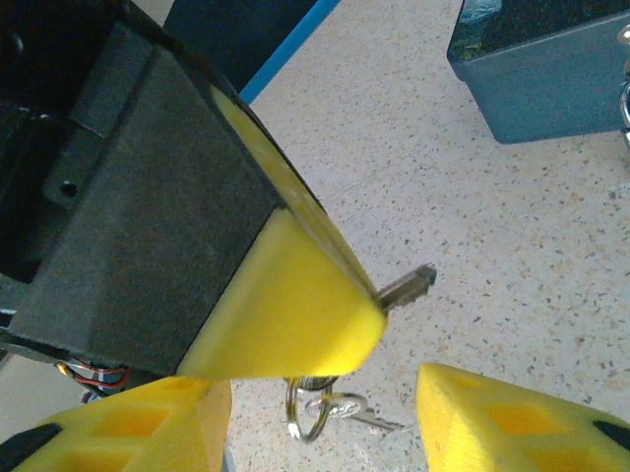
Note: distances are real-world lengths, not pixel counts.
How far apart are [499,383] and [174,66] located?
8.3cm

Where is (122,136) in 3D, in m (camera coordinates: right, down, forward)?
(-0.031, -0.017, 0.062)

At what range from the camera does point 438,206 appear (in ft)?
0.847

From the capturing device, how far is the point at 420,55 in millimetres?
350

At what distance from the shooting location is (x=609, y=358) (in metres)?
0.163

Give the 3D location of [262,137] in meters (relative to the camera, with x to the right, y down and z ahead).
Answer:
(-0.013, -0.025, 0.092)

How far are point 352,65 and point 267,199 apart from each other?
406mm

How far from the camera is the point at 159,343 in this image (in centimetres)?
6.5

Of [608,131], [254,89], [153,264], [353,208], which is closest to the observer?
[153,264]

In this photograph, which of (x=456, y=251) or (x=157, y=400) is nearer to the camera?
(x=157, y=400)

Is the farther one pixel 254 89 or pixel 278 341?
pixel 254 89

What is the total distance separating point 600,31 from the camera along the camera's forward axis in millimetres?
161

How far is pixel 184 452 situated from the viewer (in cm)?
6.6

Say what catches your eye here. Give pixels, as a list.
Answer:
- key ring (313,407)

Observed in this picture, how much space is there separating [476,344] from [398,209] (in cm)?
11.3

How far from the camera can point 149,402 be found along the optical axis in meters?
0.072

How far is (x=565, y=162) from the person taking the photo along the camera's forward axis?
0.216 m

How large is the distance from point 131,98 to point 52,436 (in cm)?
5.6
